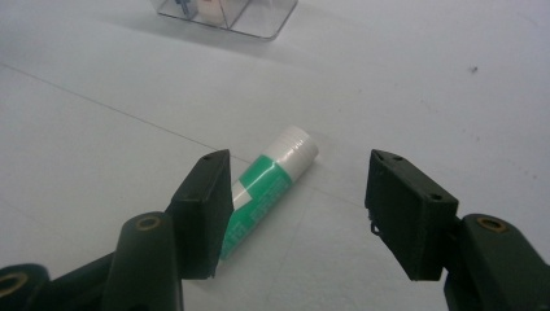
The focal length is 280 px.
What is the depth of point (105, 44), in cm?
25.6
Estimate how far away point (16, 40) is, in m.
0.27
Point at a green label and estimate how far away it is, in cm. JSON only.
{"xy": [266, 180], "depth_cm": 15.3}
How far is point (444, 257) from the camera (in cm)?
7.0
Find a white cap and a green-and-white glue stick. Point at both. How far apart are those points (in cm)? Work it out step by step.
White cap: pixel (292, 152), depth: about 16.0 cm
Green-and-white glue stick: pixel (279, 165), depth: about 15.6 cm
Difference in the image plane: about 1.0 cm
Depth difference = 16.0 - 15.6 = 0.4 cm
Total distance = sqrt(difference in the image plane^2 + depth difference^2) = sqrt(1.0^2 + 0.4^2) = 1.1 cm
